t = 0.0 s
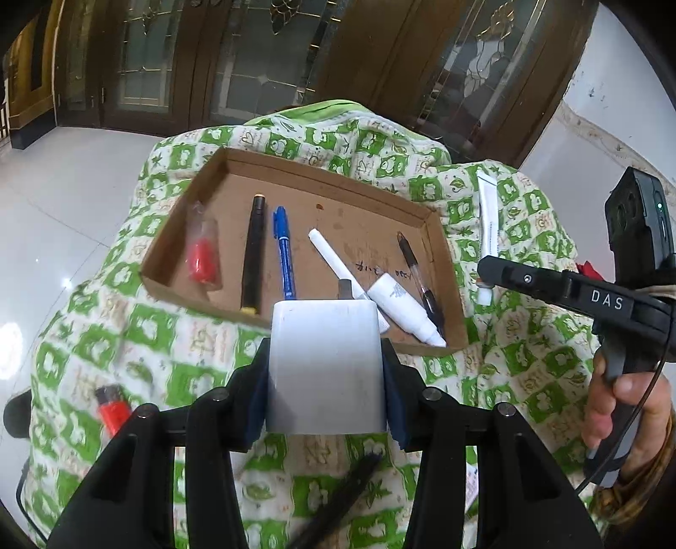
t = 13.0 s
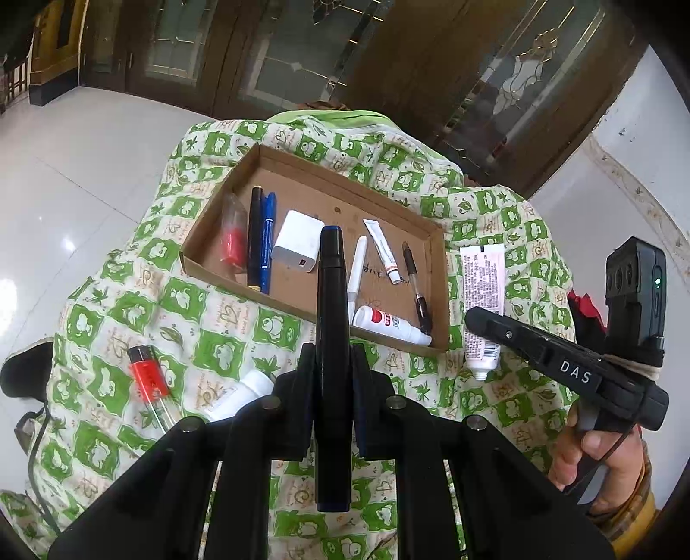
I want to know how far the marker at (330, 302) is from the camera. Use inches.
4.7 inches
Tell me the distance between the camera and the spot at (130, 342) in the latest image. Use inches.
6.7 inches
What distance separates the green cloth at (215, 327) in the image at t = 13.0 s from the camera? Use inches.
8.7 inches
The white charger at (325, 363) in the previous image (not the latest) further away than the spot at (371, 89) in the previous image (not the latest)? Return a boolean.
false
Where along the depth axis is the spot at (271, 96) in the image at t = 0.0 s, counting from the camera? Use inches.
37.6 inches
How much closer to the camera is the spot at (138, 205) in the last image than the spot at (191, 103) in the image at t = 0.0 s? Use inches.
10.1 inches
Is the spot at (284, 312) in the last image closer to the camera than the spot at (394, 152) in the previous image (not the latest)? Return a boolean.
true
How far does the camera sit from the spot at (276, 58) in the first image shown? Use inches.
31.7 inches
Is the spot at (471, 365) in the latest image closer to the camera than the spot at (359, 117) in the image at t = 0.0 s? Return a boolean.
true
